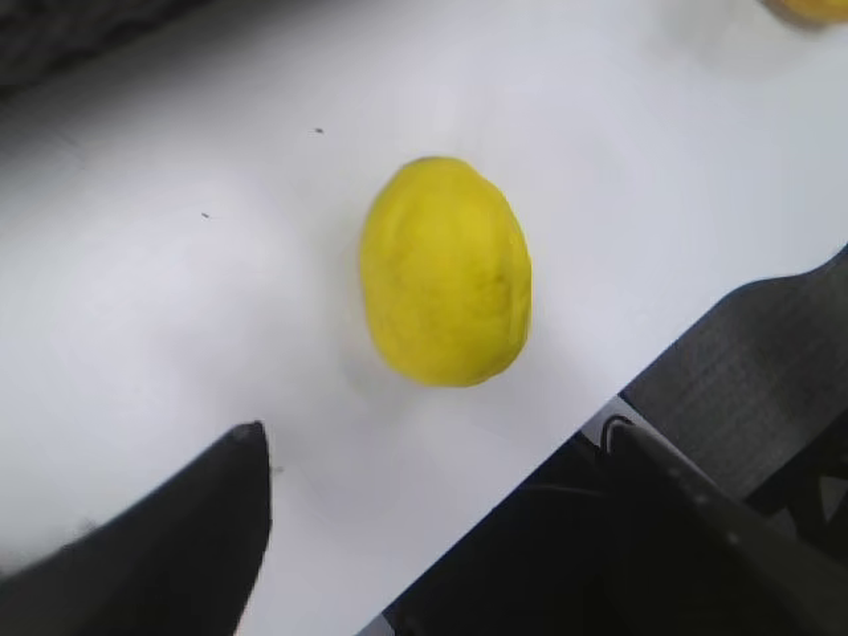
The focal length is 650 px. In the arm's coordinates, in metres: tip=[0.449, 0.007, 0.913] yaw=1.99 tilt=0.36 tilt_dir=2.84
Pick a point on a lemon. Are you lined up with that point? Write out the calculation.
Lemon: pixel (443, 251)
Going straight down, the gripper lands at: (347, 347)
Offset right in the picture ≈ 0.022 m
Offset up in the picture ≈ 0.040 m
Picture right, in the arm's axes = (cos(yaw), sin(yaw)) = (cos(1.99), sin(1.99)) = (-0.407, 0.913)
Picture up, in the arm's axes = (-sin(yaw), cos(yaw)) = (-0.913, -0.407)
Move = offset right × picture right + offset up × picture up = 0.022 × (-0.407, 0.913) + 0.040 × (-0.913, -0.407) = (-0.045, 0.004) m
New position = tip + move = (0.449, 0.007) + (-0.045, 0.004) = (0.404, 0.011) m
Length of the move = √((-0.045)² + 0.004²) = 0.045 m
Lined up (within 0.02 m)? 0.045 ≥ 0.02, so no
